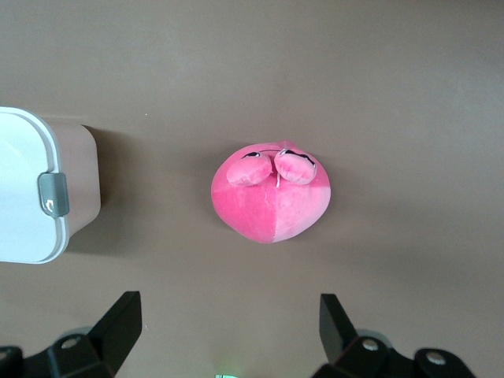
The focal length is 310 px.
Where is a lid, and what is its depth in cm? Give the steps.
Pixel: (34, 193)
Opposite edges: (34, 115), (34, 263)
Size in the image = 263 - 115 = 148 px
Real size ≈ 22.4 cm
Distance = focal length × real size / size in the image = 310 × 22.4 / 148 = 46.9 cm
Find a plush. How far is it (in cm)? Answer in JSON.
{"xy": [270, 188], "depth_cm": 41.5}
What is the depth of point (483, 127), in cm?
49.2
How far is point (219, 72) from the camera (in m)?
0.517
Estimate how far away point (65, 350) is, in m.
0.102
